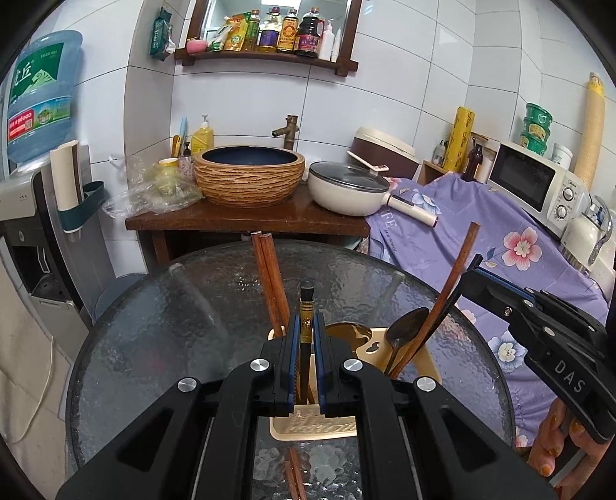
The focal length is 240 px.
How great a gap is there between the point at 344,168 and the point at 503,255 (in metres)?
0.66

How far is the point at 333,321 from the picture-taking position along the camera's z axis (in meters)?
0.40

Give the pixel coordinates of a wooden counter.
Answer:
(246, 220)

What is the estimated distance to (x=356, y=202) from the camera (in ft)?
2.27

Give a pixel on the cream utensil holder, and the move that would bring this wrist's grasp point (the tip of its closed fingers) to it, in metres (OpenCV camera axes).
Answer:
[426, 363], offset (0.108, 0.061, 0.051)

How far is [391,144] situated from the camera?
821 mm

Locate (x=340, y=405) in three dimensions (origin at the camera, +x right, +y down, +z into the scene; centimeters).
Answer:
(1.0, 4.7, 6.4)

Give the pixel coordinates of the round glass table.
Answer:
(173,327)

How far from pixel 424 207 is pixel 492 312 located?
0.69 metres

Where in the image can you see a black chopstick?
[305,297]

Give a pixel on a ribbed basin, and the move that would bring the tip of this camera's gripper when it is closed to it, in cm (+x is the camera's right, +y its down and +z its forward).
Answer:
(248,175), offset (-16.2, -26.3, 47.4)

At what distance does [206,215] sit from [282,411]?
65.9 centimetres

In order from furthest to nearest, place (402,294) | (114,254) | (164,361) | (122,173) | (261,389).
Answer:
(114,254) > (122,173) > (402,294) > (164,361) > (261,389)

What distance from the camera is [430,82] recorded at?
0.83 meters

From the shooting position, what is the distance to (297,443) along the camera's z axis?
0.22 meters

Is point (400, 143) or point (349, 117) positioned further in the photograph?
point (349, 117)

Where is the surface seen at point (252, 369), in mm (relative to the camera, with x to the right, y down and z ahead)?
(-20, 40, 77)

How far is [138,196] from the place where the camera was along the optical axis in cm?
57.4

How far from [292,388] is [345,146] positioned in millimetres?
1112

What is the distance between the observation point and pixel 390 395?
0.06 metres

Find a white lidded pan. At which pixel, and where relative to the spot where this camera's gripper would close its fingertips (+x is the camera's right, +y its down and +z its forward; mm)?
(347,188), offset (115, -241, 536)

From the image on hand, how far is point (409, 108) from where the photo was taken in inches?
36.16

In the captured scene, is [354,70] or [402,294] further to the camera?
[354,70]
